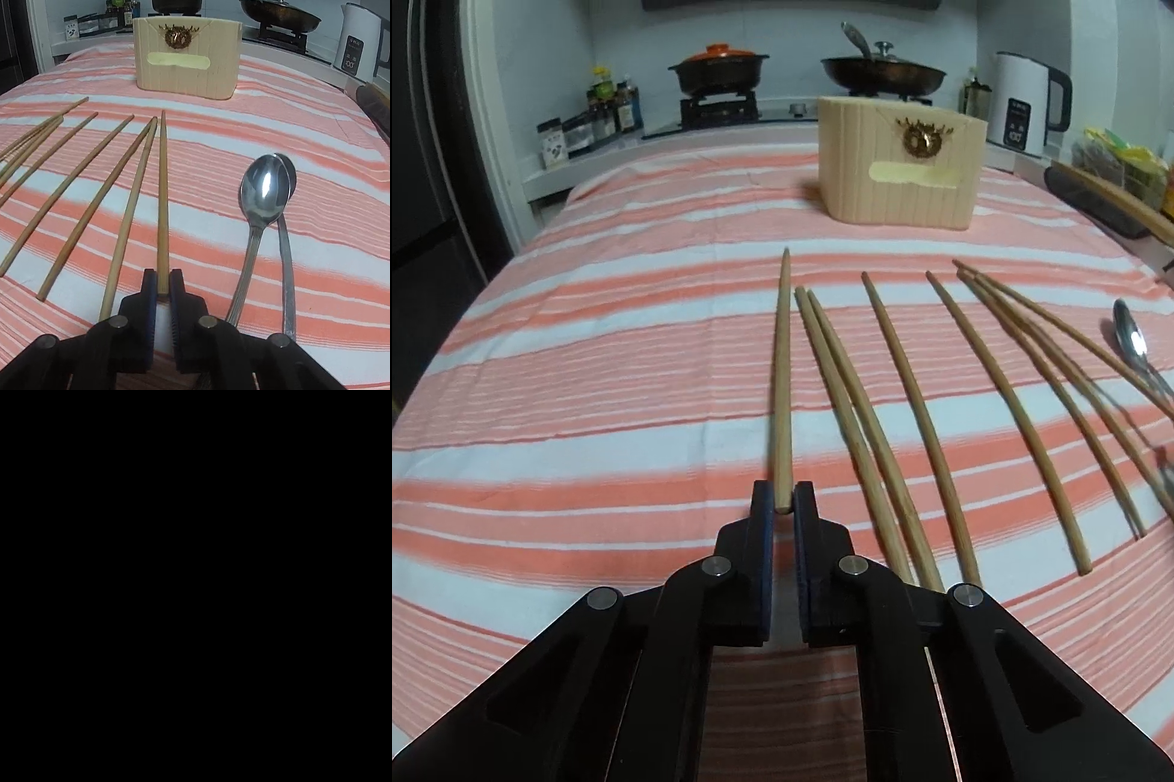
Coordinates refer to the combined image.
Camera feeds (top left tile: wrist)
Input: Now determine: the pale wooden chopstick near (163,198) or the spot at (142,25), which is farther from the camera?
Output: The spot at (142,25).
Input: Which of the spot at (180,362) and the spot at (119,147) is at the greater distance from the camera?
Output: The spot at (119,147).
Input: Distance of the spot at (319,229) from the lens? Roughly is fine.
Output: 7 inches.
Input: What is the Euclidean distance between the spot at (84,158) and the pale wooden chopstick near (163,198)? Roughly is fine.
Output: 4 inches.
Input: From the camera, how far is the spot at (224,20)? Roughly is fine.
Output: 10 inches.
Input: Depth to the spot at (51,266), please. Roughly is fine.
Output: 5 inches.
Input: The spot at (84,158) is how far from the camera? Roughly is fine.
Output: 8 inches.
